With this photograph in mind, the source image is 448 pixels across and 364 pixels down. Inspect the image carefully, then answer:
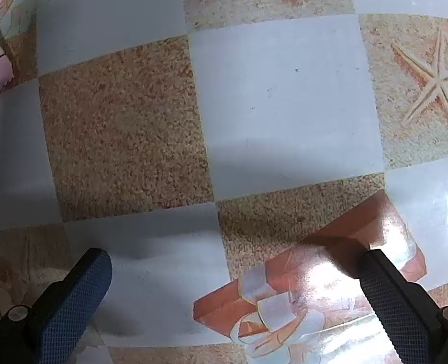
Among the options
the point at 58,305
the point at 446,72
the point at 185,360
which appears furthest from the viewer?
the point at 185,360

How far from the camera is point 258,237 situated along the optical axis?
0.113 metres

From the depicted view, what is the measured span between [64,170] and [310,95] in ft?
0.341

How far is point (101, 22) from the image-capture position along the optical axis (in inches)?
3.98

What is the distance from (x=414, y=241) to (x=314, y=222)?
0.051m

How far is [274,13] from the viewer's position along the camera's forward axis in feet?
0.322

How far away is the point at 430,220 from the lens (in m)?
0.109

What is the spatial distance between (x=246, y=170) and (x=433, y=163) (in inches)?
3.25

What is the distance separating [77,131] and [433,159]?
15.0 cm

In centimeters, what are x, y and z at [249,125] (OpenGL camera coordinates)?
(0.9, 2.0, -10.6)

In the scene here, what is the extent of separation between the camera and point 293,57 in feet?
0.332

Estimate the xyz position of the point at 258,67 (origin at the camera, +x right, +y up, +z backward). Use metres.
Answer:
(0.012, 0.042, -0.102)

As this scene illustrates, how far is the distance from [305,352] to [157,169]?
10.8 centimetres

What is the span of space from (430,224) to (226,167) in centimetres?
9.6

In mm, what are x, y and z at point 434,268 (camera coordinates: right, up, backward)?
(102, -44, -113)

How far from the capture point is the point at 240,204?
0.111 metres

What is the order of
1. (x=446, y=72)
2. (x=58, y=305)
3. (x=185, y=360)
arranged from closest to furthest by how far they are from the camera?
(x=58, y=305) → (x=446, y=72) → (x=185, y=360)

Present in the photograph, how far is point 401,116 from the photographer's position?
0.102 meters

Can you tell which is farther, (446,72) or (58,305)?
(446,72)

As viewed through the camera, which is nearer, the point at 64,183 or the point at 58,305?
the point at 58,305

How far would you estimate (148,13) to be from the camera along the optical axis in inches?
3.94

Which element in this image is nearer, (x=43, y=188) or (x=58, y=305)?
(x=58, y=305)

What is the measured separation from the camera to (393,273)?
88 mm
